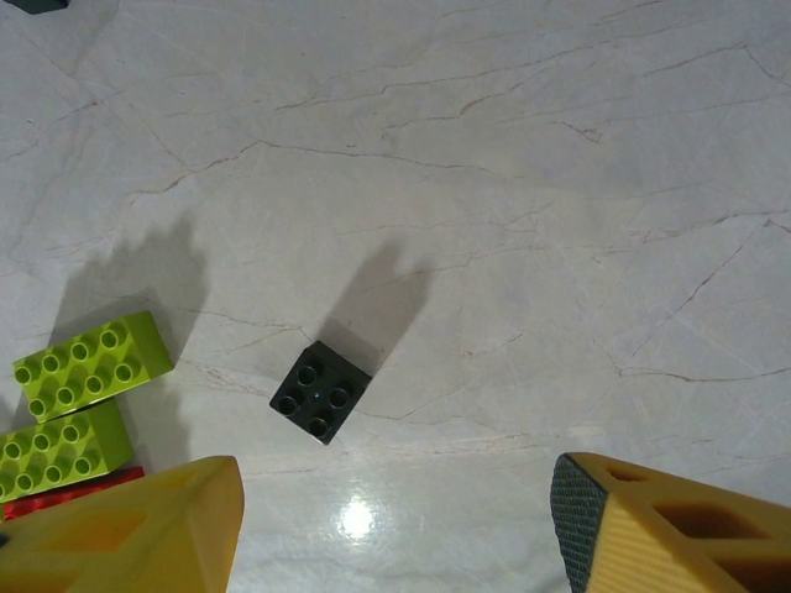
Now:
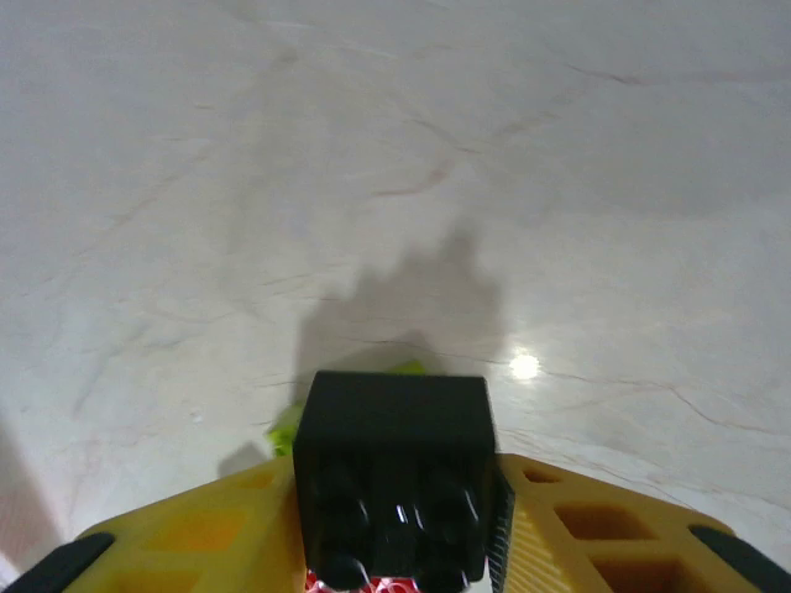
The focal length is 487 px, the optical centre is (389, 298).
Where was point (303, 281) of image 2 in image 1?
[77, 248]
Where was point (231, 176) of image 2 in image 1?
[40, 169]
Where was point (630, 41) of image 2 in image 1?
[273, 126]
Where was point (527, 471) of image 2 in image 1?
on the gripper
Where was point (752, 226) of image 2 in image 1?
[330, 227]
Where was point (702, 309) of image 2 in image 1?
[312, 275]
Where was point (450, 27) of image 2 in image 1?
[188, 104]
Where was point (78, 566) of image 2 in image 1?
on the gripper
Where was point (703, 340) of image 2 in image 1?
[314, 295]
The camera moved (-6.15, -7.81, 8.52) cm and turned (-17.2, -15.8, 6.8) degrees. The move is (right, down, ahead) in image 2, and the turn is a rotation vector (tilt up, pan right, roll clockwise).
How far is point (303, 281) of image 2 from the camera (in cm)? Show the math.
Same point in image 1: (77, 248)
Lens distortion: small
Corrected for the turn = (77, 248) rotated by (17.2, 15.8, -6.8) degrees = (217, 136)
Shift in y = 136 - 281 = -145 px
Pixels from centre = 136 - 298 = -162 px
Depth = (focal length * move down - pixels from centre * move ahead) / shift = (487 * (-7.81) - (-162) * 8.52) / (-145) = (-3803.47 - (-1380.24)) / (-145) = -2423.23 / (-145) = 16.7 cm
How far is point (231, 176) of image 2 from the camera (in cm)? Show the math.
Same point in image 1: (40, 169)
Lens distortion: small
Corrected for the turn = (40, 169) rotated by (17.2, 15.8, -6.8) degrees = (168, 64)
Shift in y = 64 - 176 = -112 px
Pixels from centre = 64 - 298 = -234 px
Depth = (focal length * move down - pixels from centre * move ahead) / shift = (487 * (-7.81) - (-234) * 8.52) / (-112) = (-3803.47 - (-1993.68)) / (-112) = -1809.79 / (-112) = 16.2 cm
